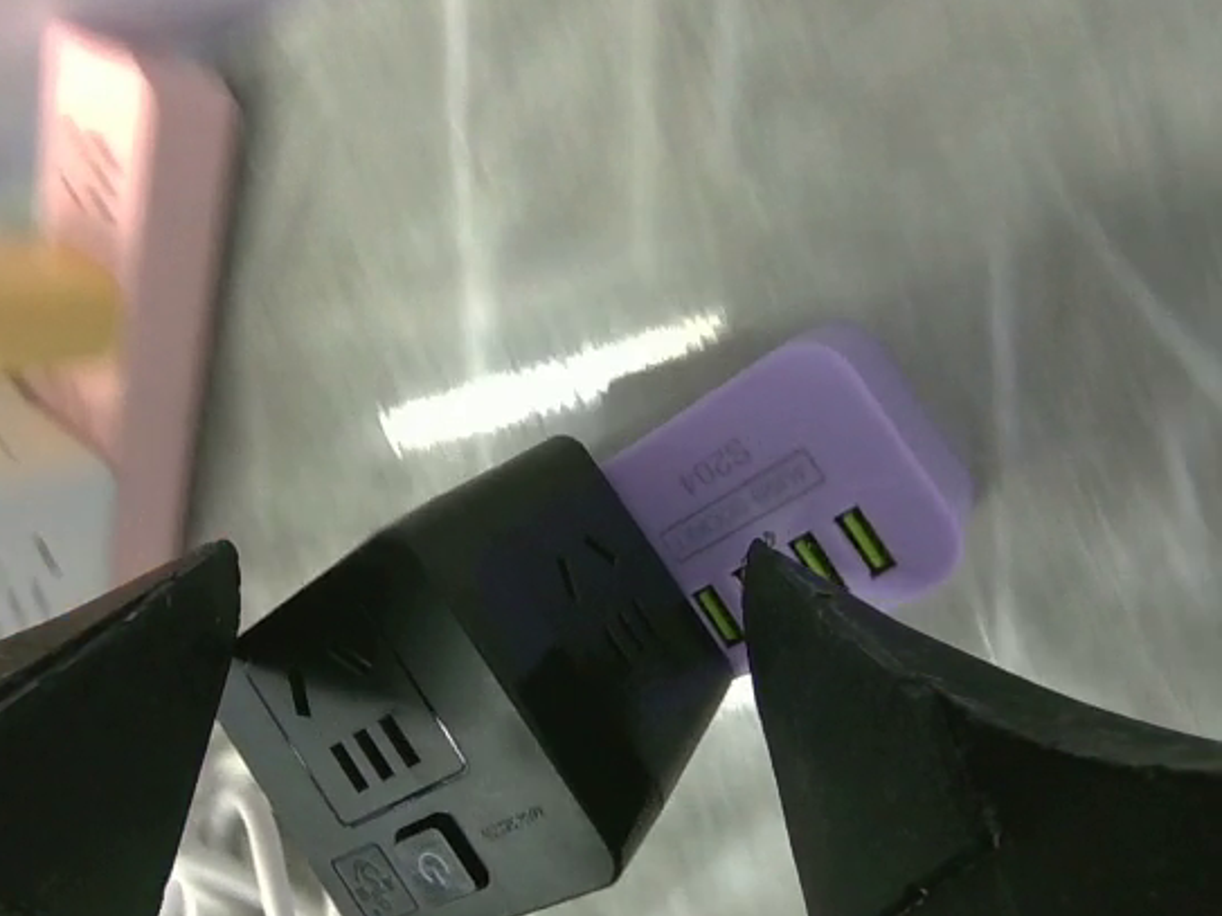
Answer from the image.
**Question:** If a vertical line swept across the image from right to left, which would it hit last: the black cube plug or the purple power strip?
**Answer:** The black cube plug

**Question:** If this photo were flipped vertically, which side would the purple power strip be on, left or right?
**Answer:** Right

